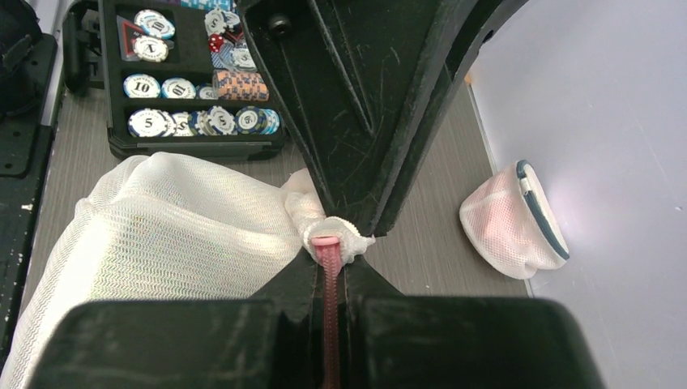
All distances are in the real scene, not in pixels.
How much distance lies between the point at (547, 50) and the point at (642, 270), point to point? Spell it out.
four hundred millimetres
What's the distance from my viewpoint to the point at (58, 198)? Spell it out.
three hundred eighty-nine millimetres
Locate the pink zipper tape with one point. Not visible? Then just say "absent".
(326, 257)
